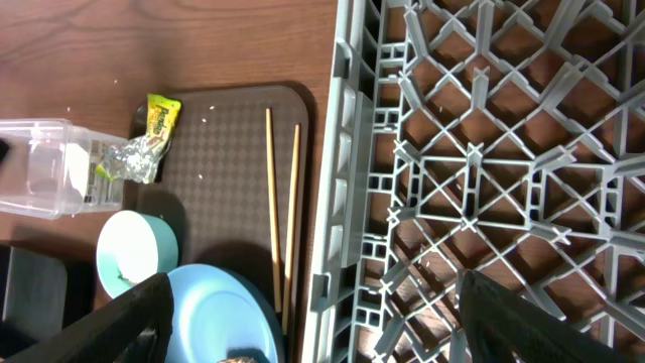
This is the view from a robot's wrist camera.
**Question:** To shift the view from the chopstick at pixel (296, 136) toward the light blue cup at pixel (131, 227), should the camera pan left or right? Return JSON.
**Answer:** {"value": "left"}

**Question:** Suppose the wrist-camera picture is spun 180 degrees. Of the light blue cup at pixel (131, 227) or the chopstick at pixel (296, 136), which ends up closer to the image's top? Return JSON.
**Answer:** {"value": "the light blue cup"}

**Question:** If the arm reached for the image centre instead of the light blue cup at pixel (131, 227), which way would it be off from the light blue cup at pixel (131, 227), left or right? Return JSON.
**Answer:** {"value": "right"}

